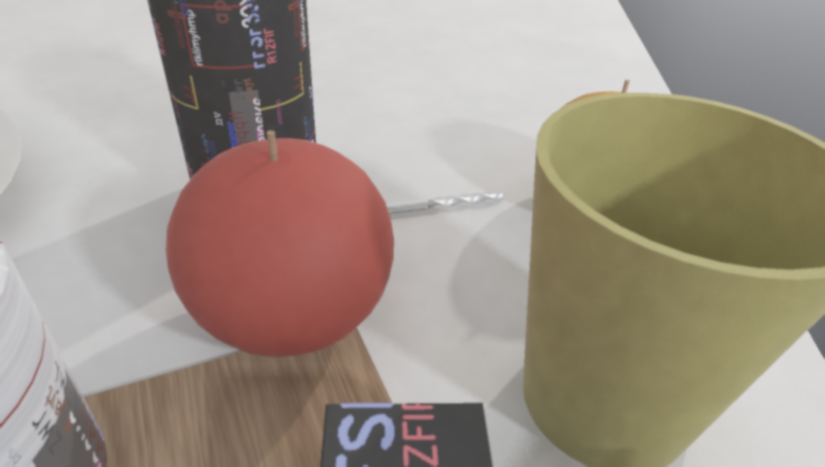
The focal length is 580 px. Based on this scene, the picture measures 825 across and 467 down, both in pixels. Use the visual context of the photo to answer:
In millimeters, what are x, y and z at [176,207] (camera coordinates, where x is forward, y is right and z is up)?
(197, -81, 9)

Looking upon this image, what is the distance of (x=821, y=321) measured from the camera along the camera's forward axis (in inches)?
58.39

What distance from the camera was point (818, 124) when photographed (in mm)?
2365

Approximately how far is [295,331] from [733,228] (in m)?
0.151

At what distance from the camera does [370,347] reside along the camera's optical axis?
0.774 feet

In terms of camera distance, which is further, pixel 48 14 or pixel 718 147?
pixel 48 14

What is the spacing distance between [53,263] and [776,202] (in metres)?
0.294

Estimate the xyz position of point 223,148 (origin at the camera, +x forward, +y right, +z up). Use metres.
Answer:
(0.259, -0.085, 0.038)

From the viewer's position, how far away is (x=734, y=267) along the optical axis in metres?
0.123

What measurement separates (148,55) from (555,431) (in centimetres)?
41.8

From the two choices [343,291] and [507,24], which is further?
[507,24]

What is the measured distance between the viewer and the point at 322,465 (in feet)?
0.503

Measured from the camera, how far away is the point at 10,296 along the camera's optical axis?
134mm

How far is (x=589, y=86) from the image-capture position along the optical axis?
1.465ft

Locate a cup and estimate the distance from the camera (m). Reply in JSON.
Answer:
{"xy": [650, 307], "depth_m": 0.138}

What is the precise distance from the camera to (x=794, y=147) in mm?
174

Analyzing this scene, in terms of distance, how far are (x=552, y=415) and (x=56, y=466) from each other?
148mm

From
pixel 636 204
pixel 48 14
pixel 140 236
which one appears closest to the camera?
pixel 636 204
